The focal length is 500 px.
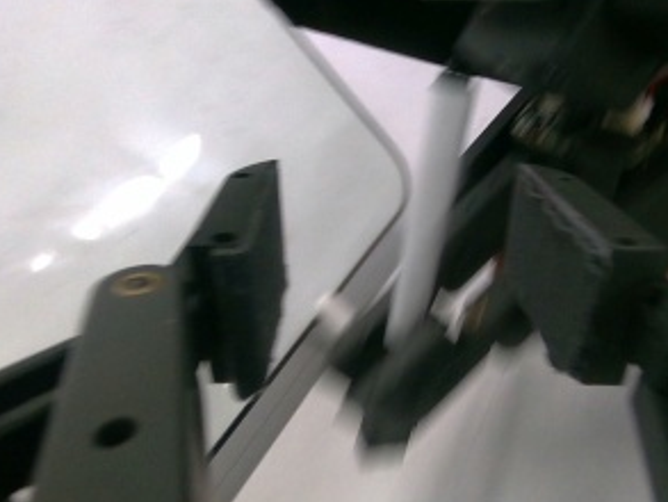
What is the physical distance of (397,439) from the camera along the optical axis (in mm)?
141

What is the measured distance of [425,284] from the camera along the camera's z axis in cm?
15.7

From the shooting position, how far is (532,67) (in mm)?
115

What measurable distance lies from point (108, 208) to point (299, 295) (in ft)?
0.304

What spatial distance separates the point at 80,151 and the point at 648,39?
204mm

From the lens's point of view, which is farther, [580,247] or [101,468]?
[580,247]

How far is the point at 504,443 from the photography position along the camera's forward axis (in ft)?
0.758

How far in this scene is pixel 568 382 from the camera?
0.249m

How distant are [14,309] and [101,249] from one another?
0.036 meters

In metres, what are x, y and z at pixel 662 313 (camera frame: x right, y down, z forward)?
(0.050, 0.010, 0.071)

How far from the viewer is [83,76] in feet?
0.717

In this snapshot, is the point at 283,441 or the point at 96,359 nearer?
the point at 96,359

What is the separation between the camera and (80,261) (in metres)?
0.200

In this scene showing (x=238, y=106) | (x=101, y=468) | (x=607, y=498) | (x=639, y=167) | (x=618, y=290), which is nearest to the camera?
(x=101, y=468)

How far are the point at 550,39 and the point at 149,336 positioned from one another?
0.353 feet

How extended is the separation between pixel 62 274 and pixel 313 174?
0.129 meters

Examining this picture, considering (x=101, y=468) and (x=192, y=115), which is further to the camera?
(x=192, y=115)

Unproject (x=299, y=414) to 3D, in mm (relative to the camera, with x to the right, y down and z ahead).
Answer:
(-17, 81, 247)

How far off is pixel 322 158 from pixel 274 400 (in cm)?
13.1

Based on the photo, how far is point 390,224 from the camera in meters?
0.290

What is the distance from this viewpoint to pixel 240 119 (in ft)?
0.832

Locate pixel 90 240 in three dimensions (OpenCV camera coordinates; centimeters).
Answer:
(-9.7, -0.4, 20.4)

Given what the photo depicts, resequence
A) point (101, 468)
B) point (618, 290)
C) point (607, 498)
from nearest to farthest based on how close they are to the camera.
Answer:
point (101, 468)
point (618, 290)
point (607, 498)
